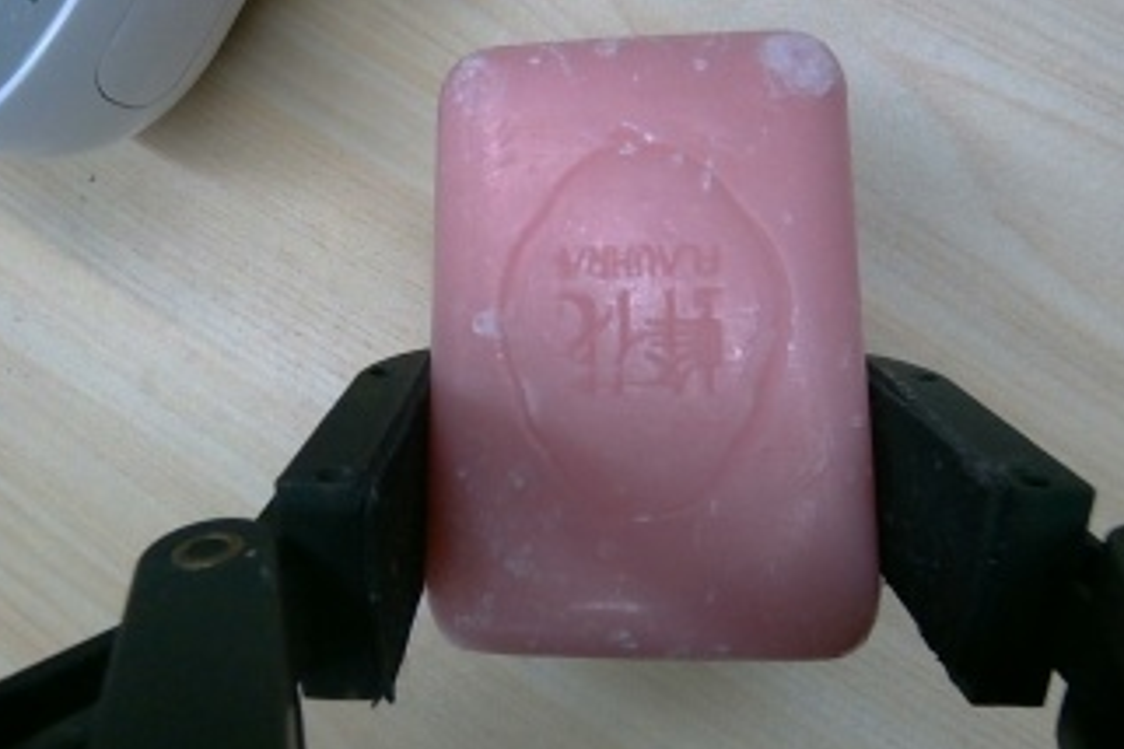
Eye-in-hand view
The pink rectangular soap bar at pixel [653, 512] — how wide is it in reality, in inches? 1.9 inches.
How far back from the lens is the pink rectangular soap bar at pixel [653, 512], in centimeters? 8.2 centimeters.
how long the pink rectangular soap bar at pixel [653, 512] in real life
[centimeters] 6.9 centimeters.
